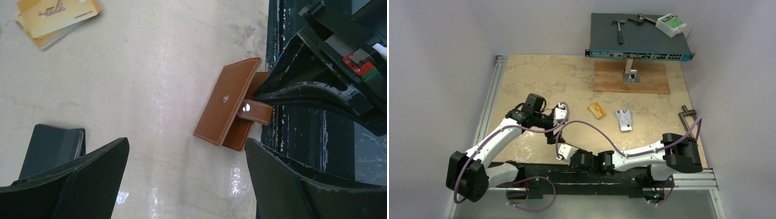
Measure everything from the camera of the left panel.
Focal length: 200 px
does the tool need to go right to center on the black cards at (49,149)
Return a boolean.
False
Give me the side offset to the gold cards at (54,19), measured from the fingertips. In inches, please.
6.9 inches to the left
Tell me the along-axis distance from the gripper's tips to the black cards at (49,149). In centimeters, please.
Roughly 4.1 centimeters
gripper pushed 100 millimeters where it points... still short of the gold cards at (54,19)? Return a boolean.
True
